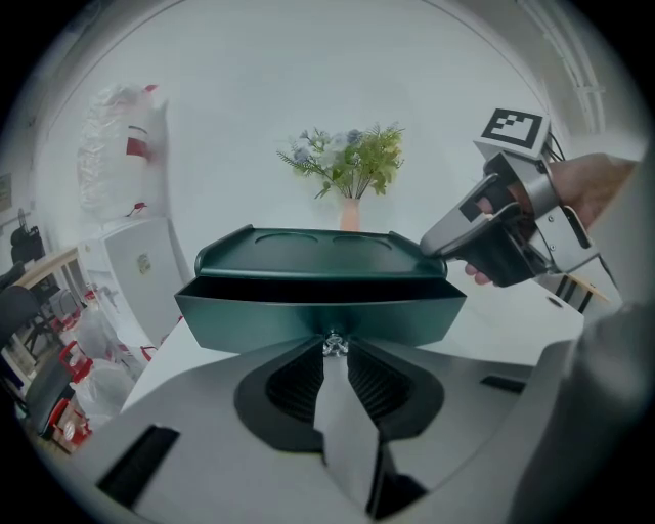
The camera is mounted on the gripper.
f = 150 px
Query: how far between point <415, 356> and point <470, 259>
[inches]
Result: About 5.1 inches.
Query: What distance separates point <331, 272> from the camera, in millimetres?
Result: About 132 millimetres.
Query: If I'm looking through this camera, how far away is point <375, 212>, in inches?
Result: About 20.4 inches.
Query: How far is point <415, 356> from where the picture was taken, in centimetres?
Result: About 6.9 centimetres.
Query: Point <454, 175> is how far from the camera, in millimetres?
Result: About 480 millimetres.
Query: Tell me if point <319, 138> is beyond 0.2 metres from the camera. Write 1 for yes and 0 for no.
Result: 1
